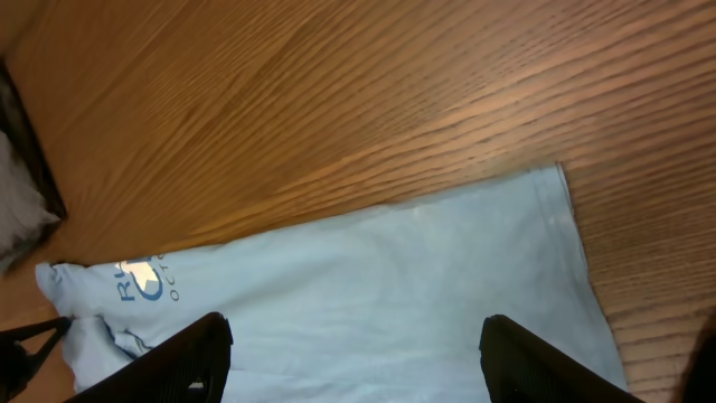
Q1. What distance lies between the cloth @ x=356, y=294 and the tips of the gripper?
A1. 22.3cm

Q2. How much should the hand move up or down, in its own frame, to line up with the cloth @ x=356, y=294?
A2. 13.3cm down

